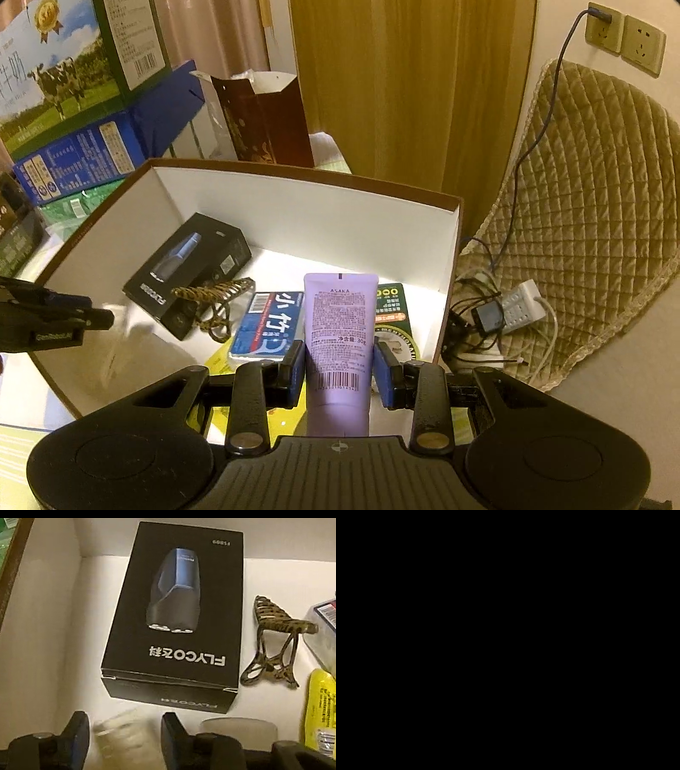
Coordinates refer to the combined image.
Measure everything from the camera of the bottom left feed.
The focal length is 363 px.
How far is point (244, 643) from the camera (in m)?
0.25
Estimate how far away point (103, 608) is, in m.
0.28
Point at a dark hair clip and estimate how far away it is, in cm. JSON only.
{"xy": [272, 644], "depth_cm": 24.1}
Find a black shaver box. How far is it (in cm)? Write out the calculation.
Location: (177, 615)
Edge pixels: (116, 609), (241, 623)
Span in pixels = √((241 - 116)² + (623 - 609)²) = 126 px
Real span ≈ 7.6 cm
Depth = focal length × real span / span in pixels = 363 × 7.6 / 126 = 21.9 cm
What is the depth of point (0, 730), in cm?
14.0
